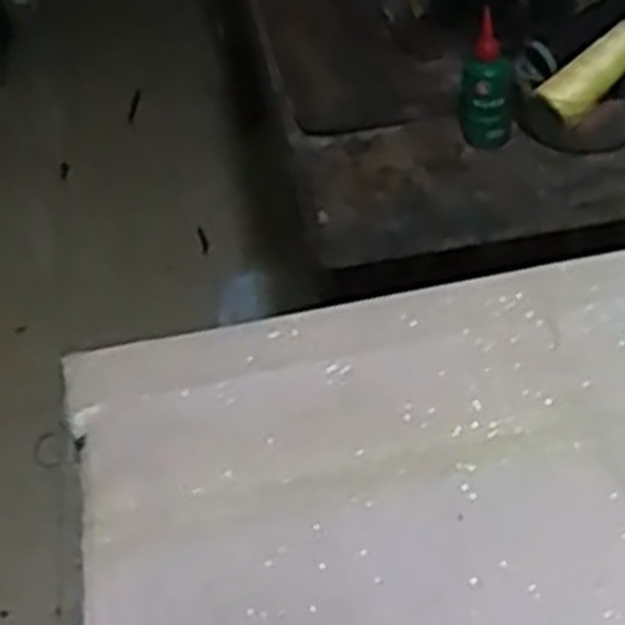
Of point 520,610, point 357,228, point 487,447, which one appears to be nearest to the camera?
point 520,610

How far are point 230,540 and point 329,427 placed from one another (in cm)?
9.9

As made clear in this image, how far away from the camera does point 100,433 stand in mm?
741

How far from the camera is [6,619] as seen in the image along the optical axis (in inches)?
60.47

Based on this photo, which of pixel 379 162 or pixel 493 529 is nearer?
pixel 493 529

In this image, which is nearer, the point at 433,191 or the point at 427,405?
the point at 427,405

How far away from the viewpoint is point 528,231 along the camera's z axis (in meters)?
0.88

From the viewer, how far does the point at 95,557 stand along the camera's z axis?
26.47 inches

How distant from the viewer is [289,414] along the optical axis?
2.403ft

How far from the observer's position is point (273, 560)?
2.146ft

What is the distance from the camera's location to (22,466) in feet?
5.69

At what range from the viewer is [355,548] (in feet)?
2.15

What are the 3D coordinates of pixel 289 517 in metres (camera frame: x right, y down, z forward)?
(-0.013, 0.121, 0.676)

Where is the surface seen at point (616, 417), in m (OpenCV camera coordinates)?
(0.191, 0.067, 0.704)

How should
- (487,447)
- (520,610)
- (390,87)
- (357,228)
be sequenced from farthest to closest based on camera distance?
(390,87), (357,228), (487,447), (520,610)

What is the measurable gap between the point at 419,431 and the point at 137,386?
0.19 meters

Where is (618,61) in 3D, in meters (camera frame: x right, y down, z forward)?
(0.250, -0.206, 0.909)

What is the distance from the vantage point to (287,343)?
2.561 feet

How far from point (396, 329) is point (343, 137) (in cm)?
25.5

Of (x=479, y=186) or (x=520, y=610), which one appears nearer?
(x=520, y=610)

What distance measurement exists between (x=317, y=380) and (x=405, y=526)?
0.434 ft

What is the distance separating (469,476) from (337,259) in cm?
25.1

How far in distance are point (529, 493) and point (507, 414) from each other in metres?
0.06
